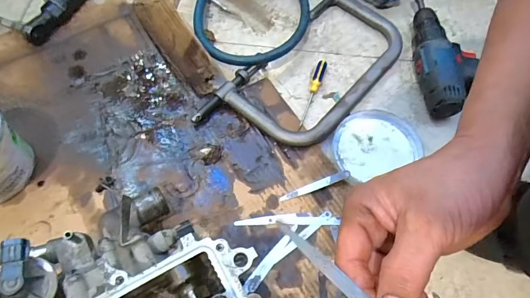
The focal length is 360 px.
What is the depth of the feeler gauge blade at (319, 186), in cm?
47.3
